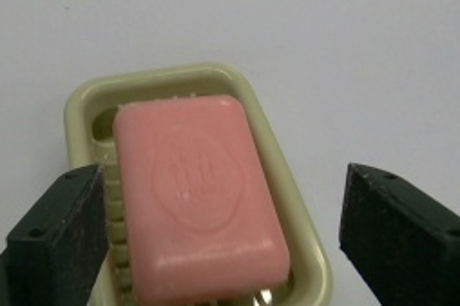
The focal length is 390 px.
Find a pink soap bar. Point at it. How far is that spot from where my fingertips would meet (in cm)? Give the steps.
Where the fingertips would meet: at (216, 194), depth ≈ 11.4 cm
Pink soap bar: at (205, 238), depth ≈ 12.8 cm
Ahead = object depth - fingertip depth = 12.8 - 11.4 = 1.4 cm
Right of the fingertips ≈ -0.2 cm
Down from the fingertips ≈ 1.5 cm
Total distance = √(ahead² + right² + down²) = √(1.4² + (-0.2)² + 1.5²) = 2.1 cm
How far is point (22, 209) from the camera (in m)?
0.177
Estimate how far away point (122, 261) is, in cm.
14.4
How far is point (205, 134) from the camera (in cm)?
14.8
